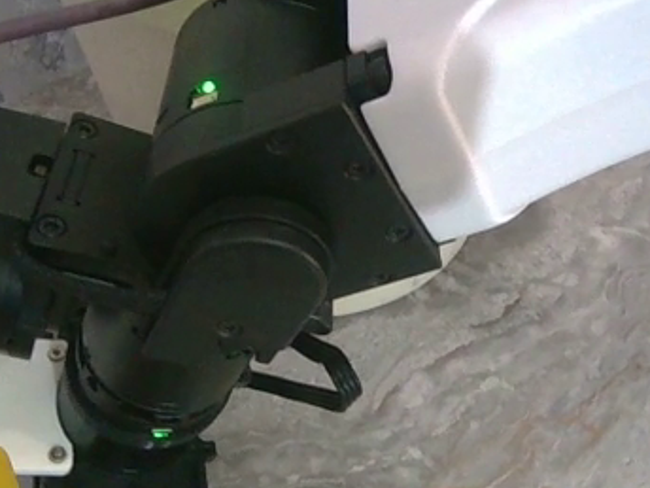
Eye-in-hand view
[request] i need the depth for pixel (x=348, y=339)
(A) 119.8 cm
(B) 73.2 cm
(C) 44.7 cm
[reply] (C) 44.7 cm
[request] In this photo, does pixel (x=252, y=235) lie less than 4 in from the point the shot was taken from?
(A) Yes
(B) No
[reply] (B) No
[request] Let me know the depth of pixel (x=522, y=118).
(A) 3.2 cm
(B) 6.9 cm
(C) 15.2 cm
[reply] (C) 15.2 cm
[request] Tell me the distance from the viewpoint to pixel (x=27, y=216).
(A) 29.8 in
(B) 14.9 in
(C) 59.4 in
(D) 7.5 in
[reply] (D) 7.5 in
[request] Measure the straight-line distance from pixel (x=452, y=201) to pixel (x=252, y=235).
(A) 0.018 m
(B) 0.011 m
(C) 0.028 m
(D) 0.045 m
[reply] (D) 0.045 m
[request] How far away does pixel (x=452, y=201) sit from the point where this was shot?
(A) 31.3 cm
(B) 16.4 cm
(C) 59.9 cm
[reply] (B) 16.4 cm
